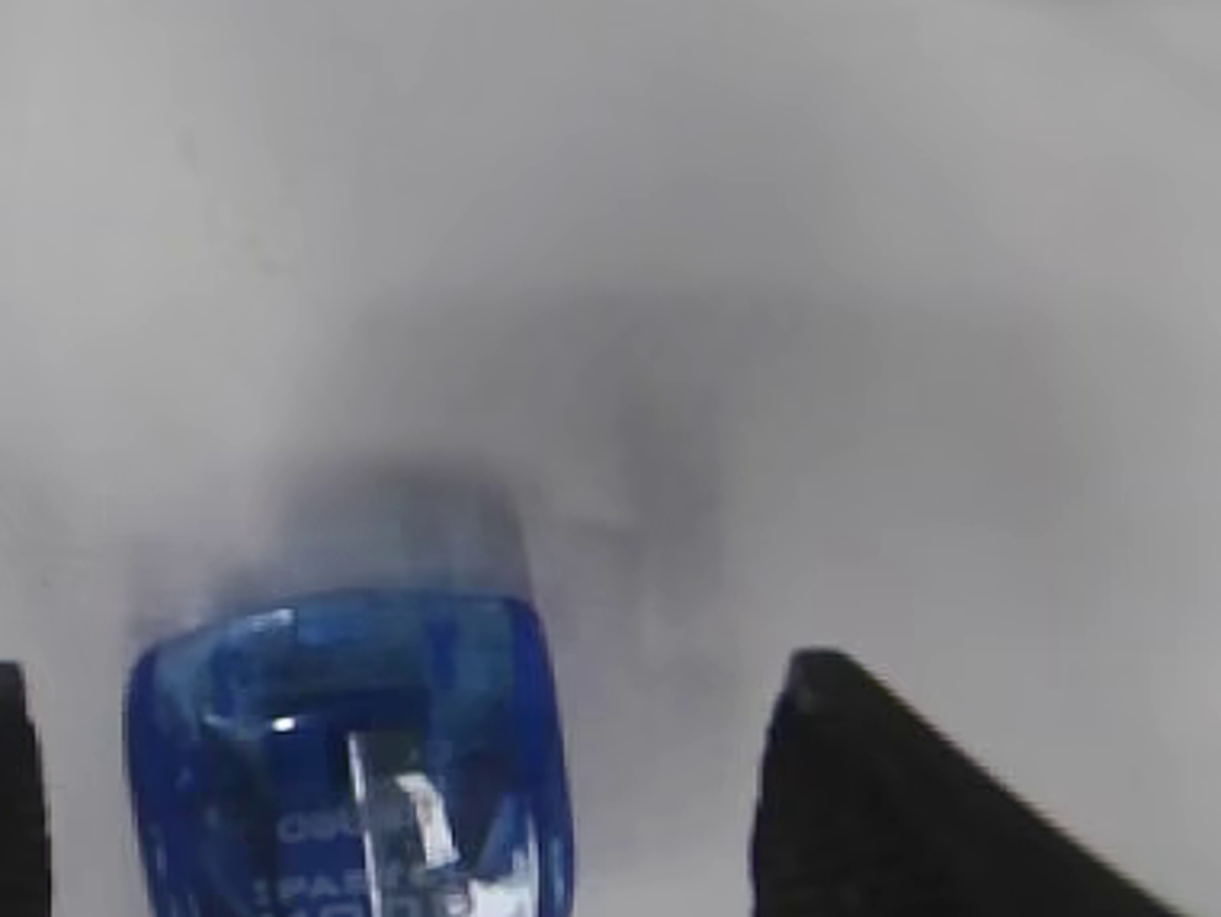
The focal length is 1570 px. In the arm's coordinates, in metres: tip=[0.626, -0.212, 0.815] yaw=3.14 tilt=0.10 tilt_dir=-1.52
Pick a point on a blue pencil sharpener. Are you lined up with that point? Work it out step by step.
Blue pencil sharpener: pixel (354, 809)
Where the gripper would land: (390, 646)
Gap right in the picture ≈ -0.003 m
Gap up in the picture ≈ -0.012 m
Picture right, in the arm's axes = (cos(yaw), sin(yaw)) = (cos(3.14), sin(3.14)) = (-1.000, 0.002)
Picture up, in the arm's axes = (-sin(yaw), cos(yaw)) = (-0.002, -1.000)
Move = gap right × picture right + gap up × picture up = -0.003 × (-1.000, 0.002) + (-0.012) × (-0.002, -1.000) = (0.003, 0.012) m
Goal = tip + move = (0.626, -0.212) + (0.003, 0.012) = (0.629, -0.200) m
Distance to move = √(0.003² + 0.012²) = 0.012 m
Lined up (within 0.02 m)? 0.012 < 0.02, so yes
